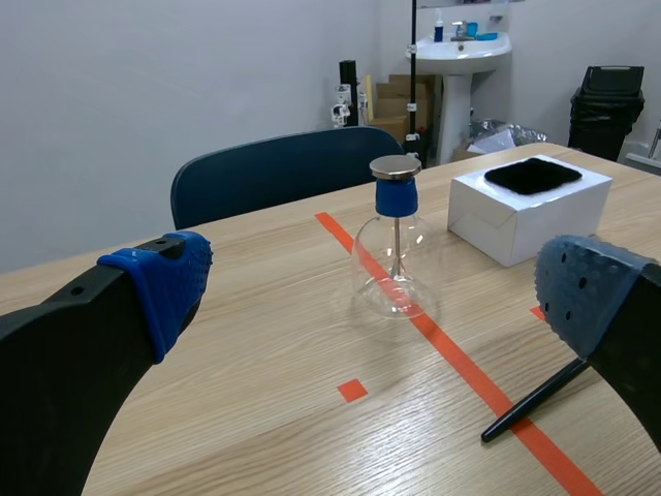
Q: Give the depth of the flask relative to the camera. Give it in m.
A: Maybe 0.39 m.
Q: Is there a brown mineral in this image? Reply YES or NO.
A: NO
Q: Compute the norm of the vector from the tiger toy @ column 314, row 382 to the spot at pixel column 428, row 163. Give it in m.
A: I can't tell, because I don't see any tiger toy.
